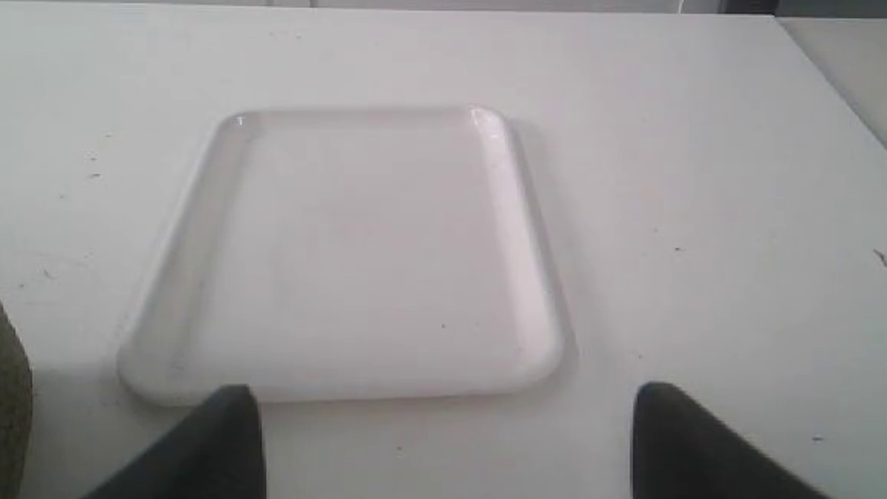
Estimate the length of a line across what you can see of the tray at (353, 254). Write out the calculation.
Real size ≈ 19.5 cm
Edges: (162, 261), (542, 248)
Size in pixels = sqrt((542 - 162)^2 + (261 - 248)^2) = 380 px
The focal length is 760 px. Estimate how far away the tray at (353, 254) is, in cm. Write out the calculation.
Distance = focal length * real size / size in pixels = 760 * 19.5 / 380 = 39.0 cm
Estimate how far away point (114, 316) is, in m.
0.358
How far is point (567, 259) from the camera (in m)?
0.397
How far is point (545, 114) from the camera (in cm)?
53.2
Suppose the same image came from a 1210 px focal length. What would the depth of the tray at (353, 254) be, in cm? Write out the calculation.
Distance = focal length * real size / size in pixels = 1210 * 19.5 / 380 = 62.1 cm
